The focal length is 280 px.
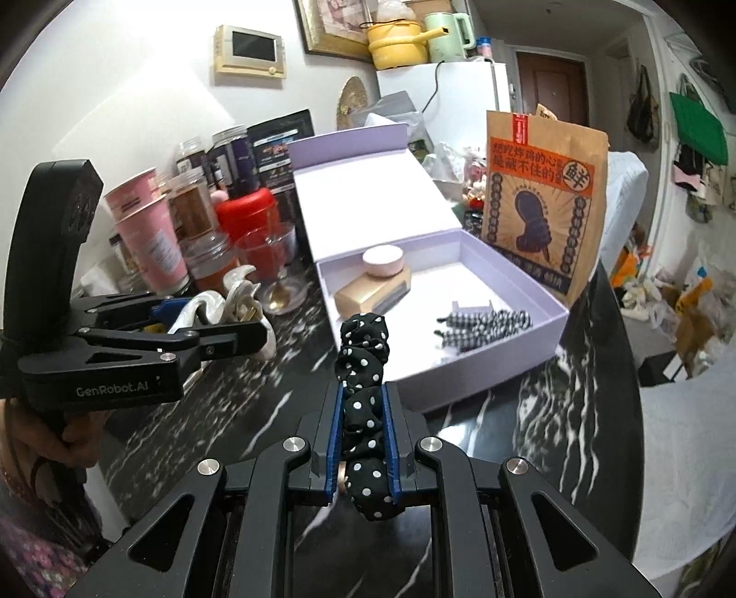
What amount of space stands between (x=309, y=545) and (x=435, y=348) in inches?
8.88

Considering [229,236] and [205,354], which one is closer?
[205,354]

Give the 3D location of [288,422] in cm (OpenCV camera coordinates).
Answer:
(-7.1, 10.4, 25.2)

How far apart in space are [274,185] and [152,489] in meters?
0.508

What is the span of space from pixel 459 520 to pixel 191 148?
1.859 feet

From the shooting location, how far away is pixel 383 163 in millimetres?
452

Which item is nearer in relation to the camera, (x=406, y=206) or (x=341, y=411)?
(x=341, y=411)

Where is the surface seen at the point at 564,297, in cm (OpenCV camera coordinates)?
(25.4, -2.1, 29.1)

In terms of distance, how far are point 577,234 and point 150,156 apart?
644 millimetres

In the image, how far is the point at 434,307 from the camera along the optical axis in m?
0.346

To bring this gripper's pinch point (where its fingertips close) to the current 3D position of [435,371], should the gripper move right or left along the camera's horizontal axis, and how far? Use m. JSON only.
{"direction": "right", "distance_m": 0.055}

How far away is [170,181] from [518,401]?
51.9cm

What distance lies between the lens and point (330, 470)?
71 mm

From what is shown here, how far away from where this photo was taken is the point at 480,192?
1.637ft

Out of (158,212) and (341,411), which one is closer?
(341,411)

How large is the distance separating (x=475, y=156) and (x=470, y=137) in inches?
7.54

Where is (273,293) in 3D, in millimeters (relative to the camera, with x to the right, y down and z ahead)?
(-119, -28, 366)

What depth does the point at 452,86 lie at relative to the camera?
2.456 feet

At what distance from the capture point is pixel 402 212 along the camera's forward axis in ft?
1.316

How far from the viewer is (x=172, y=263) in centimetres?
32.3

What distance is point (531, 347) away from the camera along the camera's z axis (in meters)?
0.230

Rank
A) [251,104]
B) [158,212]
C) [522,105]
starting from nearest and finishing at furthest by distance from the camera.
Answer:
[158,212] < [251,104] < [522,105]

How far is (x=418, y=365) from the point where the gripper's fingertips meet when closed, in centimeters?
16.0

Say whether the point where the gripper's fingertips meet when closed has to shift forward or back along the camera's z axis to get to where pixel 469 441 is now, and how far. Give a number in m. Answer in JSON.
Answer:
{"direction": "forward", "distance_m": 0.079}

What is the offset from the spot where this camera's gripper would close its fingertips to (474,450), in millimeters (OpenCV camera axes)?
(91, 76, 71)

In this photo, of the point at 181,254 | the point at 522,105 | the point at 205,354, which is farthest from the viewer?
the point at 522,105

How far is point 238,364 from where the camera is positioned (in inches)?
12.76
